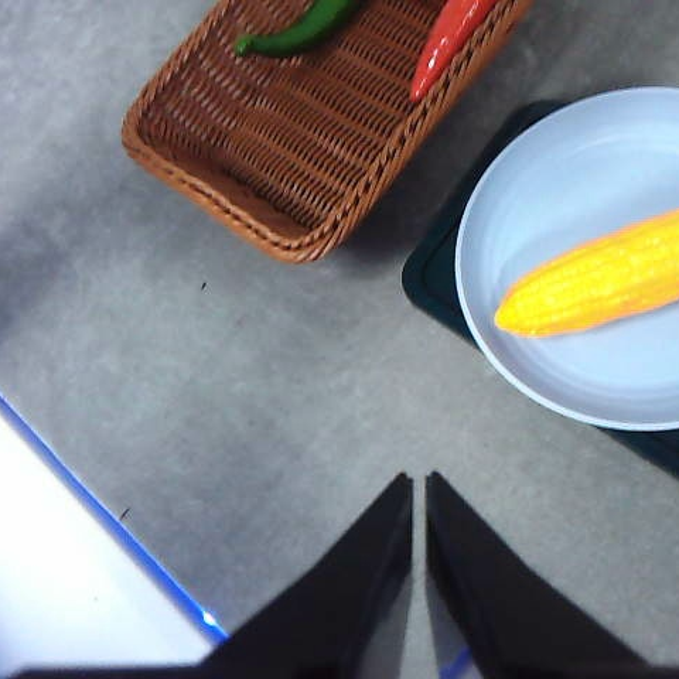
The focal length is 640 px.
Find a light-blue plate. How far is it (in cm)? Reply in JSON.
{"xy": [617, 157], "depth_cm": 39.0}
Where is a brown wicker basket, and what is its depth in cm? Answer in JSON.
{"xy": [287, 135], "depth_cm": 45.4}
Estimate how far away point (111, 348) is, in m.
0.45
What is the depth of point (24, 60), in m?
0.57
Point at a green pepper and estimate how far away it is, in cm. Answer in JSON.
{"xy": [299, 28], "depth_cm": 44.9}
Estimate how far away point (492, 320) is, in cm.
36.5
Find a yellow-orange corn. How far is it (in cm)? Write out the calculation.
Position in the image: (630, 268)
Opposite edges: (611, 233), (640, 313)
Size in pixels = √((640 − 611)² + (313 − 233)²) = 85 px
True size ≈ 4.5 cm
Depth = focal length × true size ÷ size in pixels = 640 × 4.5 ÷ 85 = 33.9 cm
